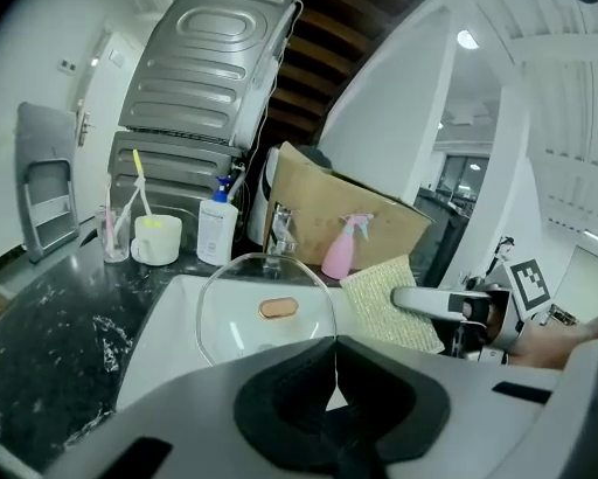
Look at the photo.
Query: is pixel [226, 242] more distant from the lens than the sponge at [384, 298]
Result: yes
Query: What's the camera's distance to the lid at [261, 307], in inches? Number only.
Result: 12.0
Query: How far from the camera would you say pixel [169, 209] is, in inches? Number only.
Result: 25.4
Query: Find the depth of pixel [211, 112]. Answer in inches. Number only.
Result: 22.0
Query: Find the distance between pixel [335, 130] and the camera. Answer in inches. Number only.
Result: 72.5
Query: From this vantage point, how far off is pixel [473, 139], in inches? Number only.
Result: 119.3
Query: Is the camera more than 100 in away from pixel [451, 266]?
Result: no
